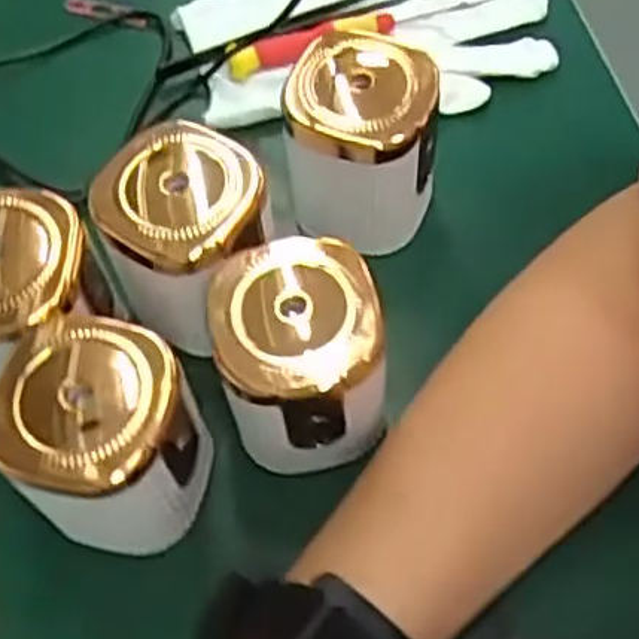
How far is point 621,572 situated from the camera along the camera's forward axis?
0.333m

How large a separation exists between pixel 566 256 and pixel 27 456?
0.609ft

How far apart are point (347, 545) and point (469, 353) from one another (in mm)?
71

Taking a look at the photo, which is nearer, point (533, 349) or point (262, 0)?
point (533, 349)

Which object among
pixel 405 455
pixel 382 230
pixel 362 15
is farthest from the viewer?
pixel 362 15

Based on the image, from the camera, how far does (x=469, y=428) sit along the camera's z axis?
28.9 centimetres

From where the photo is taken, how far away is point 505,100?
1.410 ft

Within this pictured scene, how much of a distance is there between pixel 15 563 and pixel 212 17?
0.875 ft

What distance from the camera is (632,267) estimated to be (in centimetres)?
30.3

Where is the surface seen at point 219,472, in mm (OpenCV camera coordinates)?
(-35, 55, 341)

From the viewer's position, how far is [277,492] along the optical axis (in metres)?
0.341

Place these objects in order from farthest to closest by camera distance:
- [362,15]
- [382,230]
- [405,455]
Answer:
[362,15] → [382,230] → [405,455]

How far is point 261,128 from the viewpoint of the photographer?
0.421 m

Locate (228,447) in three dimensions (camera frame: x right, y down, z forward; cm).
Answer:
(-3.2, 4.6, 34.0)

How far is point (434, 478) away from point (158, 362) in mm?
92

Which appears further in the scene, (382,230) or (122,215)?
(382,230)

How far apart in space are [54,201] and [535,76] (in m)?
0.234

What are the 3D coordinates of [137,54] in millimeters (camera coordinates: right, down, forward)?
(-93, -135, 472)

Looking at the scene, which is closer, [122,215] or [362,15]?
[122,215]

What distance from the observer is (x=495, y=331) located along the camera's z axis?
0.302 metres

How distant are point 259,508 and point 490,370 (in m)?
0.103

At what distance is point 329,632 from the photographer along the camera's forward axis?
0.861 feet

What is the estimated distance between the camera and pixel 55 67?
49.1cm
